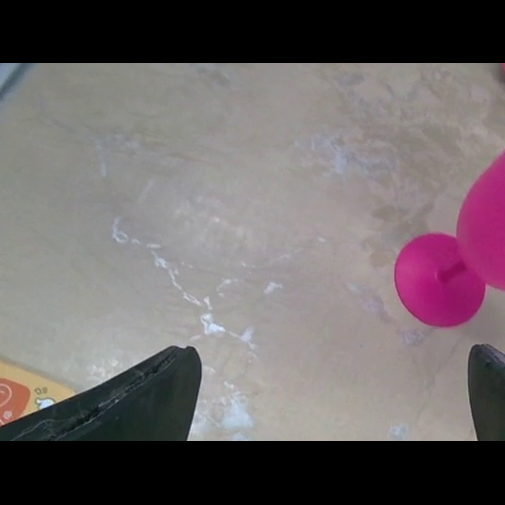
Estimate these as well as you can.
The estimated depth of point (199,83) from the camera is 41.8 cm.
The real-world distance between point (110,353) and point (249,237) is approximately 11.7 cm.
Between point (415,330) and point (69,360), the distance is 22.9 cm.
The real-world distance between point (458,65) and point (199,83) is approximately 22.6 cm.
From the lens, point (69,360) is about 34.9 cm away.
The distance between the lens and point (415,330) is 37.0 cm.
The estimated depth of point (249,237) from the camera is 38.3 cm.
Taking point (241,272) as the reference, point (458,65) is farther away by 7.3 cm.
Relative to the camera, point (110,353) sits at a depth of 35.3 cm.
